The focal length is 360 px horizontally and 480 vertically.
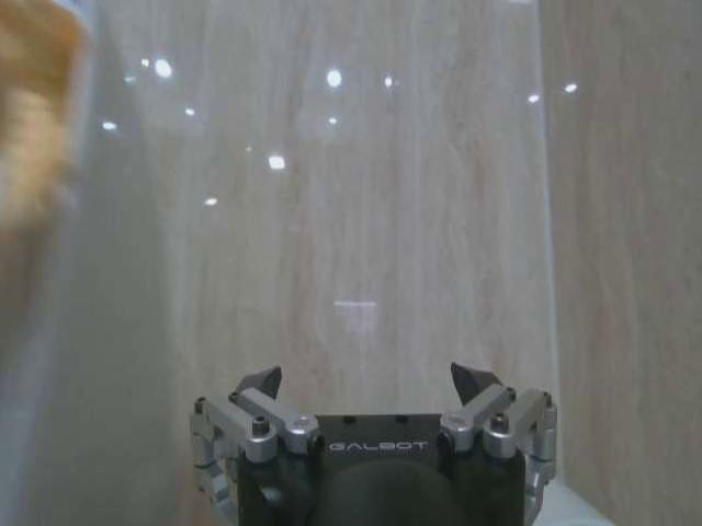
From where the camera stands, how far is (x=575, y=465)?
343 millimetres

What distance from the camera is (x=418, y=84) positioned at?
0.42 meters

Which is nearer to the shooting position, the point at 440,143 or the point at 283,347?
the point at 283,347

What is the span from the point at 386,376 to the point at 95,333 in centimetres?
29.7

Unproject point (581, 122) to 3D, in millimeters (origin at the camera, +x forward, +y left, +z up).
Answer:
(392, -250, 122)

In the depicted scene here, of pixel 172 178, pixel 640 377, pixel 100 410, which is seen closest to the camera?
pixel 640 377

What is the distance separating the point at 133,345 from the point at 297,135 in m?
0.24

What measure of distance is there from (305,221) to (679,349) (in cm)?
33.0

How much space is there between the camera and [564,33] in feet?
1.40

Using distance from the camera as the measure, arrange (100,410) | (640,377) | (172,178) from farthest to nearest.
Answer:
(172,178) → (100,410) → (640,377)

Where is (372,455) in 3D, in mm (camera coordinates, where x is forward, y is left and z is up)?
(118, -5, -46)

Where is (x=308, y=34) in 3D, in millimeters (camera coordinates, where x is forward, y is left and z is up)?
(424, 56, 211)

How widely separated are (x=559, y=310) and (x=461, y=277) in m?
0.10

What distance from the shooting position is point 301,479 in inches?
4.31

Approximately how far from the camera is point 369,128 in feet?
1.32

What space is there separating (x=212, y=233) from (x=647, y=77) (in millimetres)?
424

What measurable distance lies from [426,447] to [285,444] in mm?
48

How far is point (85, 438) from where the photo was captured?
33.8cm

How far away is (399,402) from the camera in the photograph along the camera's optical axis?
13.71 inches

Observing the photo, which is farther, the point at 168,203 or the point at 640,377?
the point at 168,203

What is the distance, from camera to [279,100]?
0.41 m

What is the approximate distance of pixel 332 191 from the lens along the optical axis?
1.274ft

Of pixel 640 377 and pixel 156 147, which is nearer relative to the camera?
pixel 640 377
